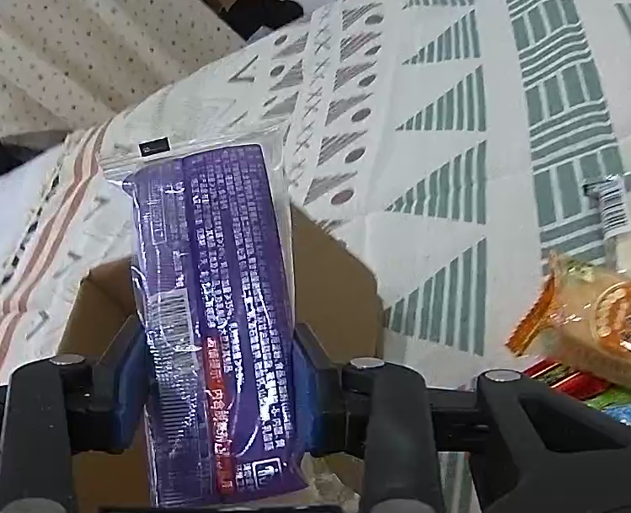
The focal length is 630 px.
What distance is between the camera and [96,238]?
25.29 inches

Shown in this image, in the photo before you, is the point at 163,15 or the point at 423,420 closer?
the point at 423,420

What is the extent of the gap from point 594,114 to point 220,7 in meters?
1.833

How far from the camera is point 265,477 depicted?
0.116 meters

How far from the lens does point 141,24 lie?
37.28 inches

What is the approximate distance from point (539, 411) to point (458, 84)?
388 mm

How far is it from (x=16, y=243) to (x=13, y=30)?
1.095ft

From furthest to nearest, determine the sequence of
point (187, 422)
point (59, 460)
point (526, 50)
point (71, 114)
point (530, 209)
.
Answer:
point (71, 114) → point (526, 50) → point (530, 209) → point (187, 422) → point (59, 460)

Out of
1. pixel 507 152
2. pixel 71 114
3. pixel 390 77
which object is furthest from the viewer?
pixel 71 114

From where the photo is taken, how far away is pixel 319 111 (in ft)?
1.759

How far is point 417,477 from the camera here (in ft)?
0.226

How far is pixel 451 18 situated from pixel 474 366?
0.319m

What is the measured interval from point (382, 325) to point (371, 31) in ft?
1.065

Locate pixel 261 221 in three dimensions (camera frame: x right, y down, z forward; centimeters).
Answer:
(-1.1, -0.7, 13.2)

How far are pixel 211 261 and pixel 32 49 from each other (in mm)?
882

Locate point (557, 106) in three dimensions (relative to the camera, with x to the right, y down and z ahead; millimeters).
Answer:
(153, -88, 363)

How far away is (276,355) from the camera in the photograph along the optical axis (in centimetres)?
12.3

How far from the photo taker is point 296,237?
0.279 metres

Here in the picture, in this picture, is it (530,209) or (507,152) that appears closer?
(530,209)

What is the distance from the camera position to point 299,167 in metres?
0.502

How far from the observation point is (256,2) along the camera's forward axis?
1659mm

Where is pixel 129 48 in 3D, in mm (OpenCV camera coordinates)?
(-297, -335, 944)

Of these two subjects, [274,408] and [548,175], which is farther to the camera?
[548,175]
